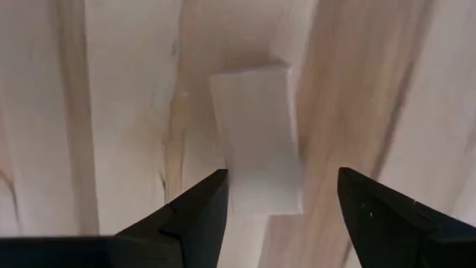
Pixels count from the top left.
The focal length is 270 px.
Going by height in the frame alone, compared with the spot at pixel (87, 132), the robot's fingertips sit lower.
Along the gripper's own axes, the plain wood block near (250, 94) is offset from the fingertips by 1.4 centimeters left, 3.3 centimeters up and 0.6 centimeters forward.
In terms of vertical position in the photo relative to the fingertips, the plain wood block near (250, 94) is further up.
